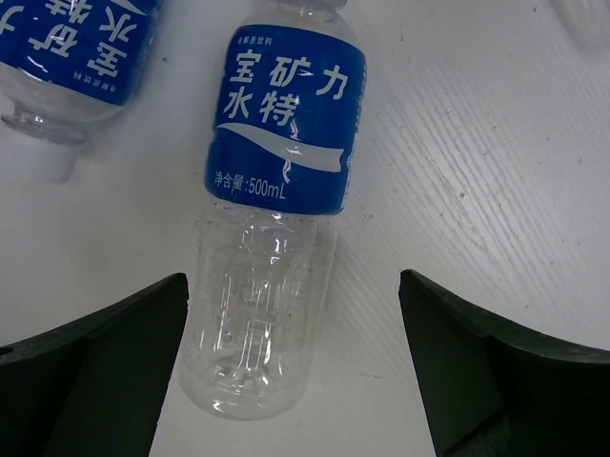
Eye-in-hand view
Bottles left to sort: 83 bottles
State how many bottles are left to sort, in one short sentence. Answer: There are 83 bottles left to sort.
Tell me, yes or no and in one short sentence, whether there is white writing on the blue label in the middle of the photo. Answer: Yes, the blue label has white writing on it.
How much does the wrist need to advance for the fingertips to be even with the bottle located at <276, 189>? Round it. Answer: 2 centimeters
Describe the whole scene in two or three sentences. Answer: A clear plastic bottle with a blue label and white Chinese characters lies on a pale surface, between two dark gripper fingers at the bottom of the view. Part of another bottle with a similar blue label is at the upper left, and a bit of something clear shows at the upper right corner.
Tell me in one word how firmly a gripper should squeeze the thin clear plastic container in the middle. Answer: Gently
